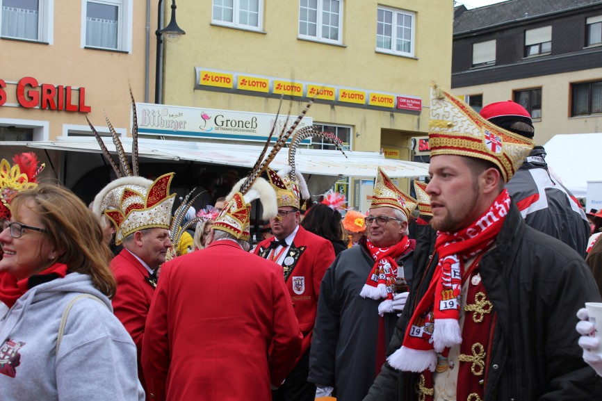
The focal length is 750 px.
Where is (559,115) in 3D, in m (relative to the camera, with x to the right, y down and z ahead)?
(11.93, -3.92, 34.50)

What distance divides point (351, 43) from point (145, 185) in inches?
585

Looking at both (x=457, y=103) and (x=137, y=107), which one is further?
(x=137, y=107)

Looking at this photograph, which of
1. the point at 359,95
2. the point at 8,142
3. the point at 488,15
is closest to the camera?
the point at 8,142

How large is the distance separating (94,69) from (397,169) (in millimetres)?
6709

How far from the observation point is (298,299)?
6207mm

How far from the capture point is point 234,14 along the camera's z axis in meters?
17.7

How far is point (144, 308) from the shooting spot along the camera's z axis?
4730 millimetres

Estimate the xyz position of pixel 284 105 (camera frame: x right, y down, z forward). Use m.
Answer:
(-0.41, -2.35, 18.58)

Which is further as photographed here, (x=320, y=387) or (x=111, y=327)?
(x=320, y=387)

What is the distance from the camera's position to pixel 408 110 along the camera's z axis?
68.3ft

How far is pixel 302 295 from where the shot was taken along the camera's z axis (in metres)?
6.21

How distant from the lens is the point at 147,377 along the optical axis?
4609 millimetres

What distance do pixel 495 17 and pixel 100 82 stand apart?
2899cm

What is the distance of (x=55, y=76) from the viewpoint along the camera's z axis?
15141 millimetres

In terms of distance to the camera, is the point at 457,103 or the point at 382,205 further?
the point at 382,205

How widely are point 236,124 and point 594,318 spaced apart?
11.9 metres

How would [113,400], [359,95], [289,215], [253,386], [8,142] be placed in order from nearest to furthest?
[113,400] → [253,386] → [289,215] → [8,142] → [359,95]

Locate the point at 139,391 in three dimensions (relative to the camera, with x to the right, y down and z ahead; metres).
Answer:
(-0.61, 0.72, 2.80)

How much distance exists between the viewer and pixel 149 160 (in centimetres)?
1207

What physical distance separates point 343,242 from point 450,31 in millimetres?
15938

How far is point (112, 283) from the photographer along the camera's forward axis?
293 cm

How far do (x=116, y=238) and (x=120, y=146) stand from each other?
45.6 inches
